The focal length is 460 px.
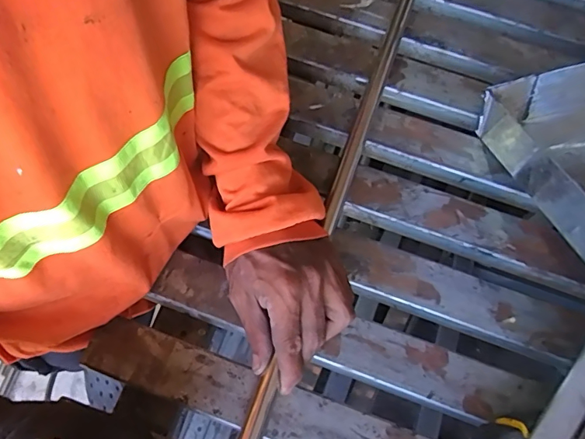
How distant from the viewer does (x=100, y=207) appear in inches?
11.36

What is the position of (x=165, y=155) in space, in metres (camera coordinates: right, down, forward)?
(-0.085, -0.042, 0.301)

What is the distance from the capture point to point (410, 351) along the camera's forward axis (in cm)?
39.9

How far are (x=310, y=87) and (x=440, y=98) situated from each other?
0.141 metres

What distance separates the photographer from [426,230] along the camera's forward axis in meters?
0.457

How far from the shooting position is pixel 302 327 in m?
0.354

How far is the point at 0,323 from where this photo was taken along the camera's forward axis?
1.092ft

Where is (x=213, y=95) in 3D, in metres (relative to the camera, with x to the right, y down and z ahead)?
(-0.062, -0.093, 0.353)

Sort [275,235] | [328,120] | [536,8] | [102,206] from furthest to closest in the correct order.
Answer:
[536,8] → [328,120] → [275,235] → [102,206]

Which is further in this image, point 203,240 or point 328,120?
point 328,120

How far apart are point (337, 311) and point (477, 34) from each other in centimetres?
40.9

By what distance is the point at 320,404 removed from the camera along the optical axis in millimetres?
371

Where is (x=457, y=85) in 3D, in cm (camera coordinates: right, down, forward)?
(17.8, -14.5, 53.3)

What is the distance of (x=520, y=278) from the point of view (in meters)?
0.456

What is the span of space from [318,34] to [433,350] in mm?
366

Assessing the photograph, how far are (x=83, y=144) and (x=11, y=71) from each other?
0.061 m

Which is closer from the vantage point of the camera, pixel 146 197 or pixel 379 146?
pixel 146 197

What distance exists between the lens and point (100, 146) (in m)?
0.250

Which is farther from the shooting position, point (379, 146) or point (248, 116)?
point (379, 146)

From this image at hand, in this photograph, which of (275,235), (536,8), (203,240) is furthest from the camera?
(536,8)

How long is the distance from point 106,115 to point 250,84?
5.69 inches

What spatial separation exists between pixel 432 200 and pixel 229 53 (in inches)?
9.66

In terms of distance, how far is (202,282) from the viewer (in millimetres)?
401
